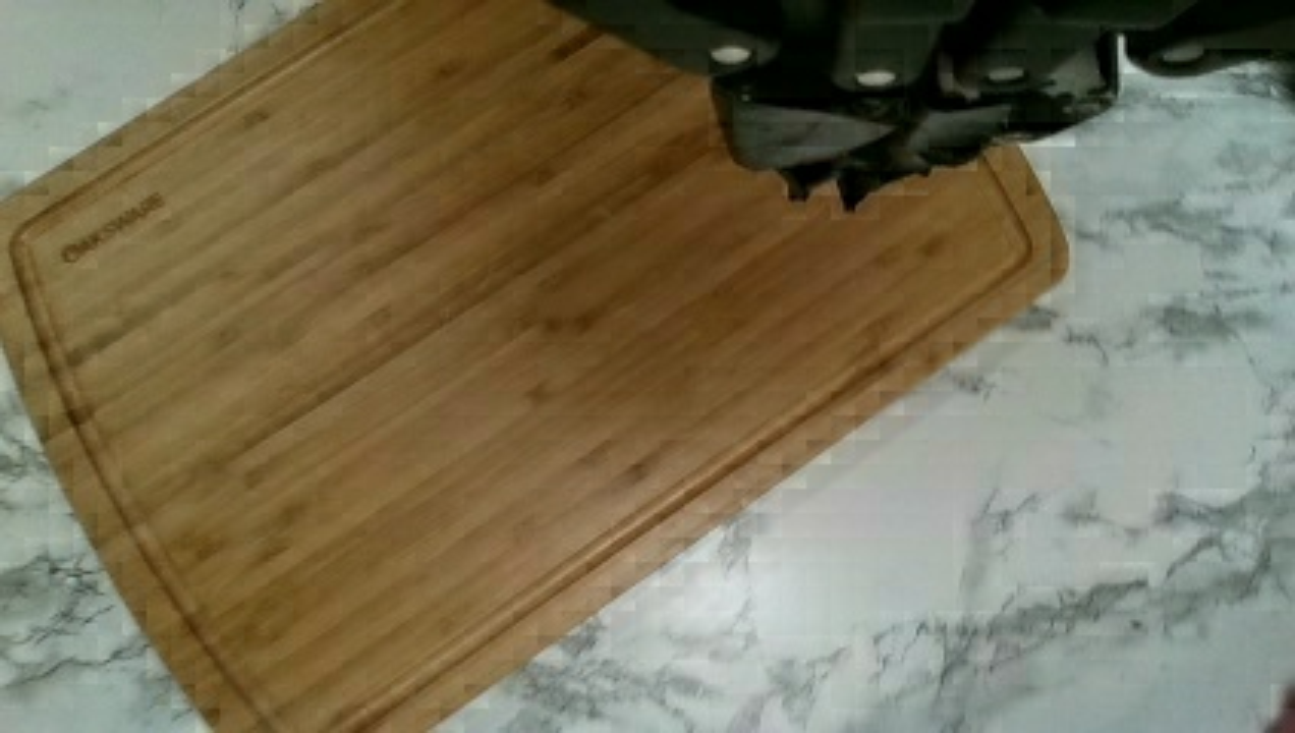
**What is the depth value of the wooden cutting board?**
0.401 metres

